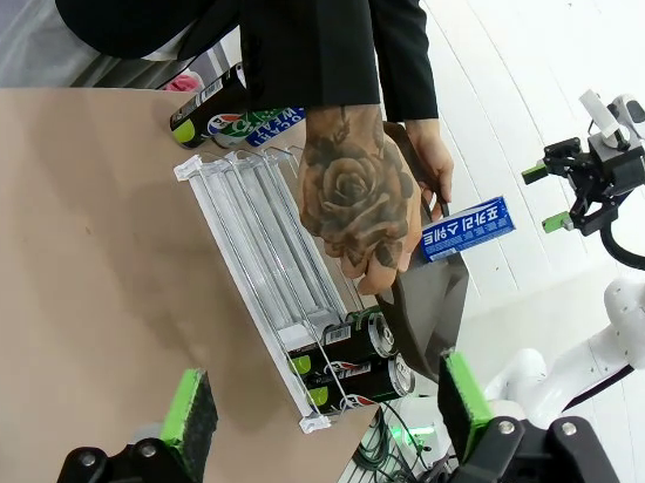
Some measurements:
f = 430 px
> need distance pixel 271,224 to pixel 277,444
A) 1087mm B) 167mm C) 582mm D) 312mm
D) 312mm
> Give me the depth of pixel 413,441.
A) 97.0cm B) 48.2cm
A) 97.0cm
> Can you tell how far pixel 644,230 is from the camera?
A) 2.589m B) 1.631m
B) 1.631m
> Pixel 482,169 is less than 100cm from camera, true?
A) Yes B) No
B) No
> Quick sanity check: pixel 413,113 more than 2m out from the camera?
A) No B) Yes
A) No
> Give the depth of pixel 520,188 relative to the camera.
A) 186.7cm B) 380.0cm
A) 186.7cm
